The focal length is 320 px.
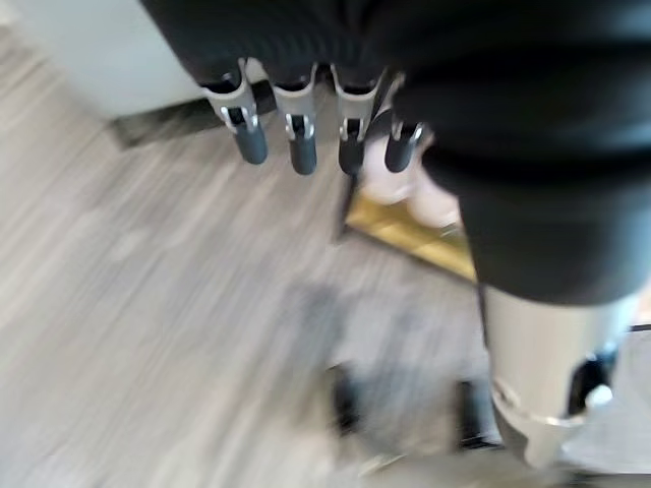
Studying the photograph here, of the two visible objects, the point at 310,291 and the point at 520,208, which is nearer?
the point at 520,208

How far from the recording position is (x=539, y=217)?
6.7 cm

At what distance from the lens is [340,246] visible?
0.82 meters

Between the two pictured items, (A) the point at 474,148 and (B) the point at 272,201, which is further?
(B) the point at 272,201

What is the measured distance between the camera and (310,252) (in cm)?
79.9

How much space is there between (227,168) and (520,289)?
0.84 m

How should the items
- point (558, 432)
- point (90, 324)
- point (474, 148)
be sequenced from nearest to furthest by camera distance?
1. point (474, 148)
2. point (558, 432)
3. point (90, 324)

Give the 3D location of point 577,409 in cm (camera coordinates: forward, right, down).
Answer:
(12.7, 9.8, 5.9)

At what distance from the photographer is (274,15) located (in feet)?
0.21

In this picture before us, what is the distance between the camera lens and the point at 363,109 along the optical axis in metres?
0.17

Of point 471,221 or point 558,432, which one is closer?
point 471,221

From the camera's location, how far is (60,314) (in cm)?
62.9

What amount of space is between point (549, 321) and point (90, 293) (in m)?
0.80

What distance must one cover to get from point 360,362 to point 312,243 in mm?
312

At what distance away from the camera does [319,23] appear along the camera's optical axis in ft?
0.21

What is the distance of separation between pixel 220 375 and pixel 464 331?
23.40 inches

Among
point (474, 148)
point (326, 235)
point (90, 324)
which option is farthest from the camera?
point (326, 235)

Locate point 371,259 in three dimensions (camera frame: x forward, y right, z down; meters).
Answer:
(0.828, 0.103, -0.006)

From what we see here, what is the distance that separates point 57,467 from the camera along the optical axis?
0.54 metres

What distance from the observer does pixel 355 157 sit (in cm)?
19.0

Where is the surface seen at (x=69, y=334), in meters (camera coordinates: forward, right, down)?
(0.620, -0.512, 0.143)

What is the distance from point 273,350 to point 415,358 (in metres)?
0.33

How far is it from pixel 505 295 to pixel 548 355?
3.2 cm
